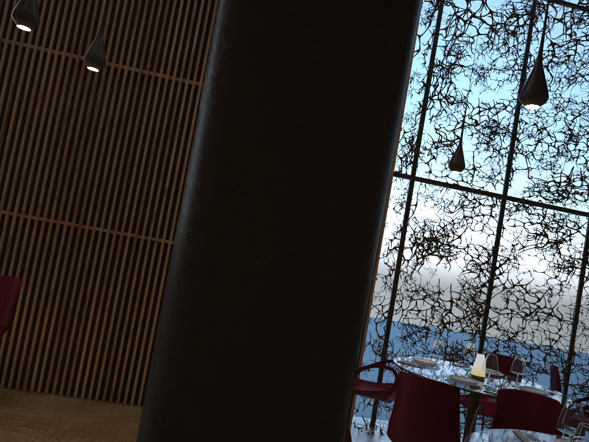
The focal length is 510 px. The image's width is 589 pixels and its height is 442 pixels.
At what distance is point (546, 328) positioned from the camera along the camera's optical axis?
7151 millimetres

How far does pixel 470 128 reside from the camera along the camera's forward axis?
7085mm

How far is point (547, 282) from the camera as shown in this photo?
7181 mm

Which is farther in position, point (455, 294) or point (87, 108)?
point (455, 294)

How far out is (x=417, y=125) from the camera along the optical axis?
6972mm

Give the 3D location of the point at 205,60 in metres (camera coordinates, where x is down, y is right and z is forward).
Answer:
(-2.09, -1.07, 6.11)

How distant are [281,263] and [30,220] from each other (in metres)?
5.96

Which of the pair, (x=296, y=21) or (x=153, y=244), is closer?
(x=296, y=21)

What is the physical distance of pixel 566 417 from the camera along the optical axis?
2830 millimetres

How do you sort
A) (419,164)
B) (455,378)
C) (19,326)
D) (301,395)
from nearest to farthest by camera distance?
(301,395)
(455,378)
(19,326)
(419,164)

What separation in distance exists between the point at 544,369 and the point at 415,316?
191cm

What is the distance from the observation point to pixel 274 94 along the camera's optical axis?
623 millimetres

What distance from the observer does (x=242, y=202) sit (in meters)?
0.62

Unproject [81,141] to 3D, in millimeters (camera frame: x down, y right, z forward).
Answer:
(-1068, -2447, 5870)

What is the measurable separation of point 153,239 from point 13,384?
2232mm

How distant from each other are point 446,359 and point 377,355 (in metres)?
0.97

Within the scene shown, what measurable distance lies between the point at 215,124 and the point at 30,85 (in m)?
6.17

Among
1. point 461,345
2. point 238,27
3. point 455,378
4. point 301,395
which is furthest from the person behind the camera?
point 461,345

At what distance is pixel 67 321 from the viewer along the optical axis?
5.78 m

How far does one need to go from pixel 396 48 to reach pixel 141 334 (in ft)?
19.0

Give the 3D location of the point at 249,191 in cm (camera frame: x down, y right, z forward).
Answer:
(-5, -5, 62)

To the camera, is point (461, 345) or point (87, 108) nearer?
point (87, 108)

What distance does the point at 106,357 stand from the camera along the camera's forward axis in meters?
5.83
